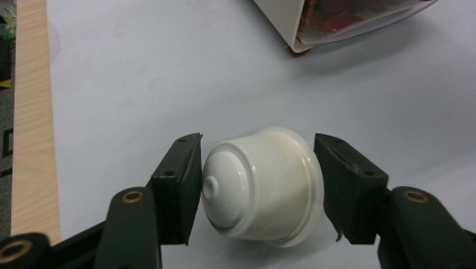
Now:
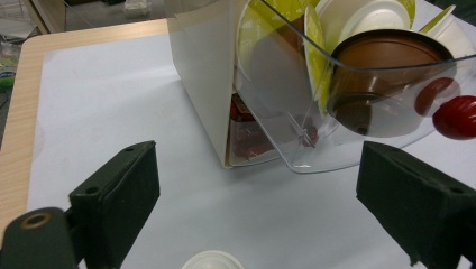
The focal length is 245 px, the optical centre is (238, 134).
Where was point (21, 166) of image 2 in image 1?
[41, 76]
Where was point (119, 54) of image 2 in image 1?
out of view
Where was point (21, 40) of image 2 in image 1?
out of view
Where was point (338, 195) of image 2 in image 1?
[450, 84]
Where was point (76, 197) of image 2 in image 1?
on the gripper
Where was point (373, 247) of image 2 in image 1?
out of view
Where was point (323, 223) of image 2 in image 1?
[434, 118]
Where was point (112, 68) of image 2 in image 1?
out of view
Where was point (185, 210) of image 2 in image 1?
[245, 108]
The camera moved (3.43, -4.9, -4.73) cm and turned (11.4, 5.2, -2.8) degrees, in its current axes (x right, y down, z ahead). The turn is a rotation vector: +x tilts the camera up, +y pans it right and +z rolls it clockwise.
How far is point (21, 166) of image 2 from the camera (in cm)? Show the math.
Match in image 1: (41, 76)
Lens distortion: small
With the camera's turn undone = (41, 76) rotated by (-11.4, -5.2, 2.8) degrees = (11, 113)
Disparity in y = 113 - 166 = -53 px
Pixels from centre = 113 - 134 = -21 px
Depth = (focal length * move down - pixels from centre * move ahead) / disparity = (245 * (-4.9) - (-21) * (-4.73)) / (-53) = (-1200.5 - 99.33) / (-53) = -1299.83 / (-53) = 24.5 cm
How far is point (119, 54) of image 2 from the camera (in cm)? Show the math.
Match in image 1: out of view, so can't triangulate
Estimated depth ~ 33.4 cm
